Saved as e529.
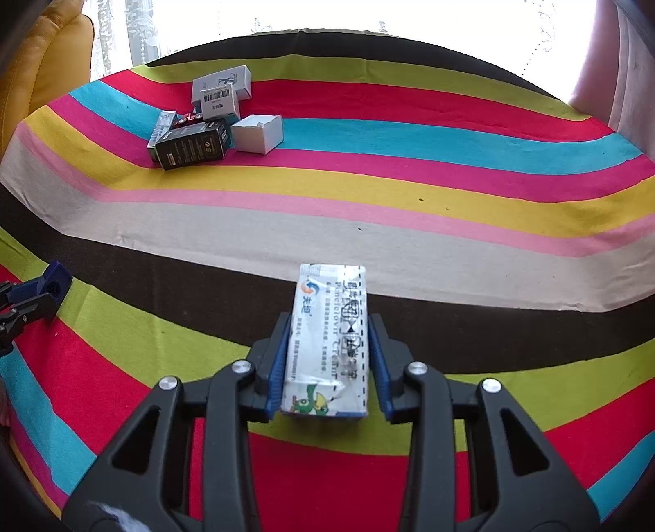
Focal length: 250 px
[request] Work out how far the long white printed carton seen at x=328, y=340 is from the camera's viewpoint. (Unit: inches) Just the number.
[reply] 3.9
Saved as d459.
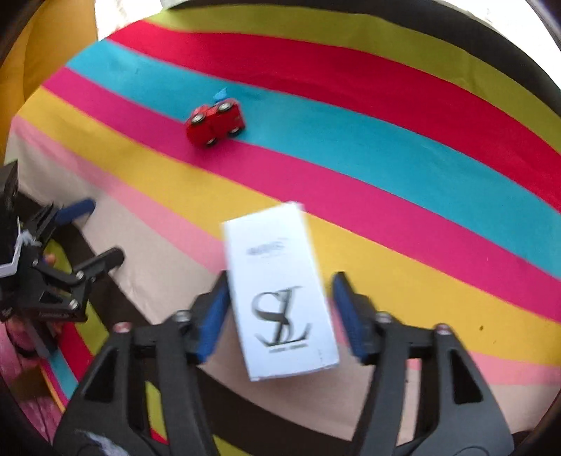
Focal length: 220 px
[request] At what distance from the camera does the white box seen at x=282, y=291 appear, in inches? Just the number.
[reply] 4.1
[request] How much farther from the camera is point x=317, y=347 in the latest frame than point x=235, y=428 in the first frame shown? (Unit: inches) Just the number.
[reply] 1.6
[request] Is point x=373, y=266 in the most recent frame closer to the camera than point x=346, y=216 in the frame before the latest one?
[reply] Yes.
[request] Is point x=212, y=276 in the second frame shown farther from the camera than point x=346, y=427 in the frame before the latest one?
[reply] Yes.
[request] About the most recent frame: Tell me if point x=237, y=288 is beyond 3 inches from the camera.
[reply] Yes.
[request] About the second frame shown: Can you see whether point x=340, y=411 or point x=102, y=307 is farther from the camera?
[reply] point x=102, y=307
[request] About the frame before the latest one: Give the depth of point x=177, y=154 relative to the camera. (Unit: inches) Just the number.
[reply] 9.9
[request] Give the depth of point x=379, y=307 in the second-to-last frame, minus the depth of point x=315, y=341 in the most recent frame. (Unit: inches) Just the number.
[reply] 2.3
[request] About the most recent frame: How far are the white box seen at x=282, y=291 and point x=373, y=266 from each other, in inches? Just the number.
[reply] 3.2
